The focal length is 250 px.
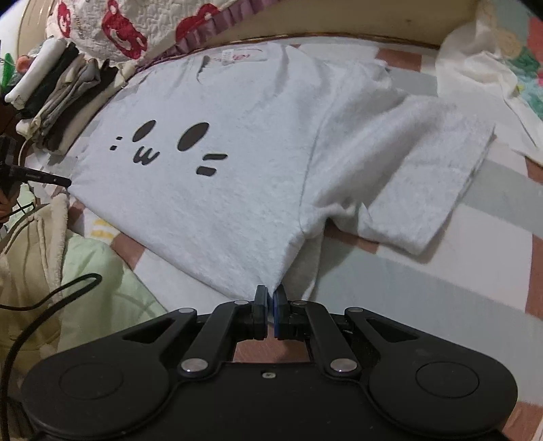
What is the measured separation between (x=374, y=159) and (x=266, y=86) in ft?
0.66

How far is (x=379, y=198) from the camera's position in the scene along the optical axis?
0.19 metres

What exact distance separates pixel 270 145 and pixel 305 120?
0.152 feet

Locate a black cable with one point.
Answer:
[44, 301]

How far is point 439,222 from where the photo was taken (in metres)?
0.16

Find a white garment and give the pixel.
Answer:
[481, 68]

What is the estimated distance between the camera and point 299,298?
0.17m

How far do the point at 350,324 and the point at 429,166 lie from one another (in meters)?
0.18

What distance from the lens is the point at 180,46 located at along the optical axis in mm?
510

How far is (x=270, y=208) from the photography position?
20.3cm

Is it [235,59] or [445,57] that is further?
[235,59]

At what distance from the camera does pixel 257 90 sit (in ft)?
0.99

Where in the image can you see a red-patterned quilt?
[129,26]

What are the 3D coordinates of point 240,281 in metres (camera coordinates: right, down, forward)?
(-0.021, 0.033, 0.178)

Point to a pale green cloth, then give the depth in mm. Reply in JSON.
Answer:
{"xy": [101, 291], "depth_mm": 201}

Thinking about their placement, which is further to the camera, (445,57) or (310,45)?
(310,45)

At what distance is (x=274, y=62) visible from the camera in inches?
12.80

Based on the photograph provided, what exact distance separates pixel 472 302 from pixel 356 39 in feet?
1.38

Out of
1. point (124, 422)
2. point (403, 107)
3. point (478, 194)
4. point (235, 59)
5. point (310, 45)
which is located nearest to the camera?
point (124, 422)

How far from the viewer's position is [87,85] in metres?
0.51

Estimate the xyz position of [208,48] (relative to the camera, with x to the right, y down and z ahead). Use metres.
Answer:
(-0.148, -0.463, 0.484)
